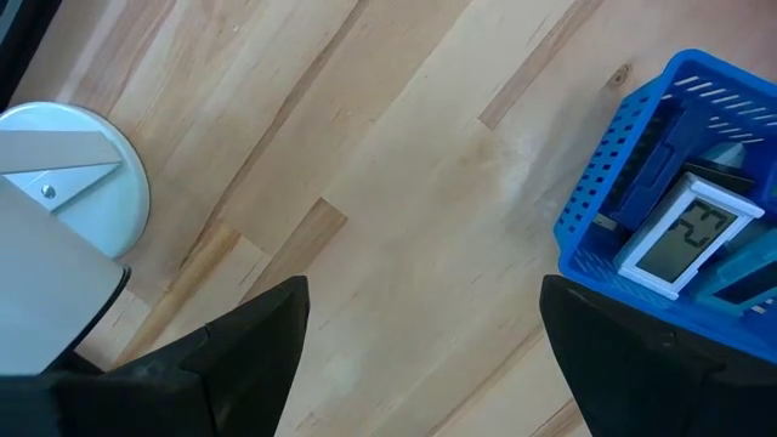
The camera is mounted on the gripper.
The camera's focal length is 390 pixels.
distance, fingertips to the white digital clock (centimeters): 17.3
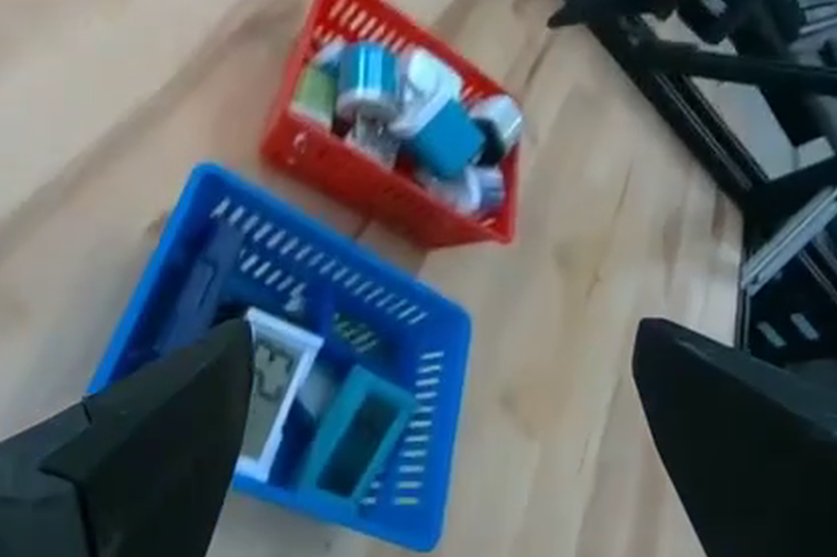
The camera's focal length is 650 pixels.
distance, fingertips to the blue basket at x=394, y=328 (centimeters): 22.7
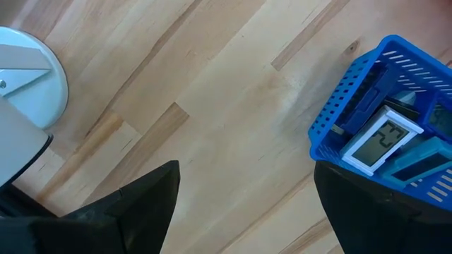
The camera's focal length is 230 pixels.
distance, fingertips to the blue basket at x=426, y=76 (centimeters): 19.1
